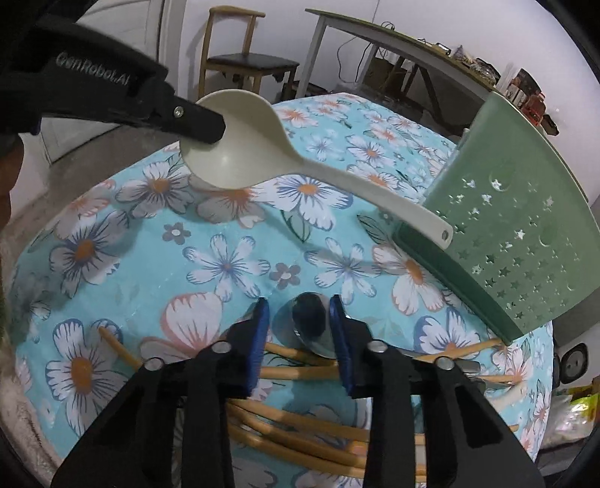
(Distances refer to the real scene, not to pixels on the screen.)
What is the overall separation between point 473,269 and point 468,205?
0.189 ft

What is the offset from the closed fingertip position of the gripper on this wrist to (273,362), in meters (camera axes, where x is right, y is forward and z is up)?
(-0.013, -0.025, -0.020)

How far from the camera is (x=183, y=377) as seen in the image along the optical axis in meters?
0.060

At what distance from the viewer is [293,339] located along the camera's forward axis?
113 millimetres

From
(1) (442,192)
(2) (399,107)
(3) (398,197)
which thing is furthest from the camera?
(2) (399,107)

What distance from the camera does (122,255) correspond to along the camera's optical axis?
11.2 centimetres

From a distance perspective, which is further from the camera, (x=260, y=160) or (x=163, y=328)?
(x=260, y=160)

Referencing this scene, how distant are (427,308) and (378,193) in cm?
9.5

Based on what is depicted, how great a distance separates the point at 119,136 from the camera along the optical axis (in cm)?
90.9

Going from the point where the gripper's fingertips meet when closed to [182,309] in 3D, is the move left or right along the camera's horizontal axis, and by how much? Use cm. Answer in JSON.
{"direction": "left", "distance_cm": 6.2}

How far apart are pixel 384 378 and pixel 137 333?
0.381ft

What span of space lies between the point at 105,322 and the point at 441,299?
22.7 cm

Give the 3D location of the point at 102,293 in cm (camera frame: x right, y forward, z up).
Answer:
(-11.3, 9.6, -2.6)

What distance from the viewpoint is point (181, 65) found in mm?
793

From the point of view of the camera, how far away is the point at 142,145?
0.899 meters

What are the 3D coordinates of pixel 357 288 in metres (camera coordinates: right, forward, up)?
(0.038, 0.142, -0.026)

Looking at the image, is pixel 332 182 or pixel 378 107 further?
pixel 378 107

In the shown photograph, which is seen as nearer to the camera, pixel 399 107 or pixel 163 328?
pixel 163 328

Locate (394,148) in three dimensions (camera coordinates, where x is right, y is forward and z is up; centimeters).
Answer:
(14.0, 29.0, 14.3)

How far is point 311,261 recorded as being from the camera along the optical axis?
0.478ft

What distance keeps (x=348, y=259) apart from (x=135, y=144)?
1.272 m

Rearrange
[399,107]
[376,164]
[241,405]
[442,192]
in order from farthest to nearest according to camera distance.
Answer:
[399,107], [376,164], [442,192], [241,405]

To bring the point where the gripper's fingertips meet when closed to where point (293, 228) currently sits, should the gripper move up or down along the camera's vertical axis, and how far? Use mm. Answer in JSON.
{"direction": "up", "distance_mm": 49}

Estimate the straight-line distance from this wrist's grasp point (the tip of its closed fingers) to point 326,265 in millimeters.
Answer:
35

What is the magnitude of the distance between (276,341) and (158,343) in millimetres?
62

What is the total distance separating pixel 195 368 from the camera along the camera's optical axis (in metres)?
0.063

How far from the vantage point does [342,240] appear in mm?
163
